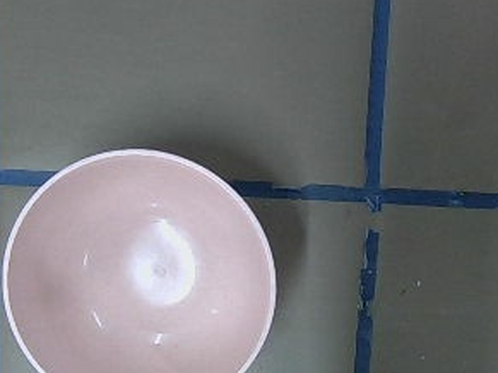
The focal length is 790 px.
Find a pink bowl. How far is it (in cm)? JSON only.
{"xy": [141, 274], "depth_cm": 49.6}
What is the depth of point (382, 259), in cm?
50.5
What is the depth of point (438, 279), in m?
0.507
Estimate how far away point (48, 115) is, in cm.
48.9
